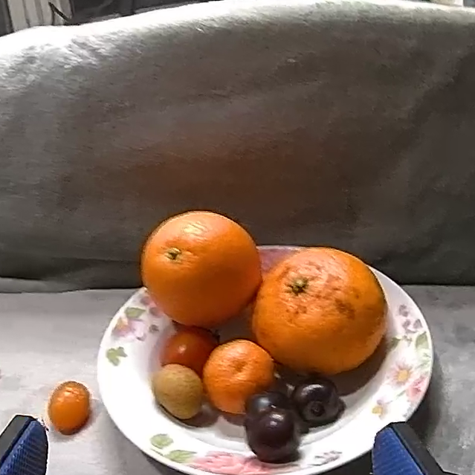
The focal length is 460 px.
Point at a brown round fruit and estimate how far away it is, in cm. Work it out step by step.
Position in the image: (175, 386)
Edge pixels: (159, 370), (199, 410)
Apparent span = √((199 - 159)² + (410 - 370)²) = 57 px
True span ≈ 2.8 cm
Depth = focal length · true span / apparent span = 460 · 2.8 / 57 = 22.6 cm
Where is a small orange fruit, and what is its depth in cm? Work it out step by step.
Position in the image: (201, 262)
Edge pixels: (159, 226), (242, 309)
Apparent span = √((242 - 159)² + (309 - 226)²) = 117 px
True span ≈ 6.2 cm
Depth = focal length · true span / apparent span = 460 · 6.2 / 117 = 24.4 cm
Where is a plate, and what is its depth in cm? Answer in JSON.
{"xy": [382, 393], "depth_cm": 21.2}
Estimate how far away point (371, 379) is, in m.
0.231
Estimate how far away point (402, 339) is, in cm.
23.3
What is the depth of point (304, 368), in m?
0.225
